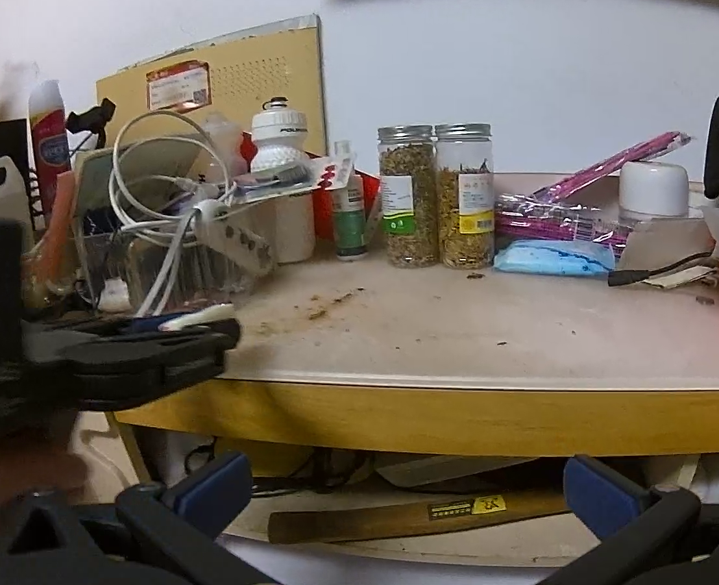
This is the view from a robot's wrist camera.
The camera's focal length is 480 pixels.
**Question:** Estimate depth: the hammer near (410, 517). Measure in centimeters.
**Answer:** Roughly 34.6 centimeters from the viewpoint.

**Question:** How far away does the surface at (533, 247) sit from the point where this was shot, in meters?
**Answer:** Somewhere near 0.445 meters.

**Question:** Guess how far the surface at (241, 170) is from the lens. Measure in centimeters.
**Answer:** Looks like 56.0 centimeters.

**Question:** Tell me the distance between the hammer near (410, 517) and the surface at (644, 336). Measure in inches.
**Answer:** The distance is about 8.8 inches.

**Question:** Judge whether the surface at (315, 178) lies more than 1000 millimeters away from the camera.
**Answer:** no

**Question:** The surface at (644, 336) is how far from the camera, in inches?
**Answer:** Somewhere near 11.2 inches.

